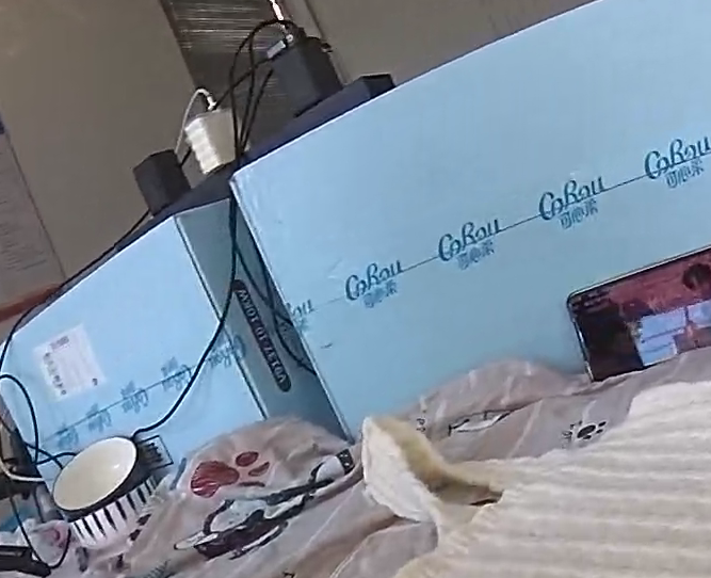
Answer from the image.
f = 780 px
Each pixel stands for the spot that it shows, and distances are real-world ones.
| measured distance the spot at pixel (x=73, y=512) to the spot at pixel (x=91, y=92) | 276.2 cm |
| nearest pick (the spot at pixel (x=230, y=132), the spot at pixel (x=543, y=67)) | the spot at pixel (x=543, y=67) |
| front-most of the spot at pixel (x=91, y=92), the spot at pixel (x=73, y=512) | the spot at pixel (x=73, y=512) |
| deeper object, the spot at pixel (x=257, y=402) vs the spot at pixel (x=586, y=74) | the spot at pixel (x=257, y=402) |
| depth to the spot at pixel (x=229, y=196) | 78.8 cm |
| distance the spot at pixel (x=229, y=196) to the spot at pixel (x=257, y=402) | 20.6 cm |
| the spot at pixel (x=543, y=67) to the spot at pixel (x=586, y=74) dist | 3.3 cm |
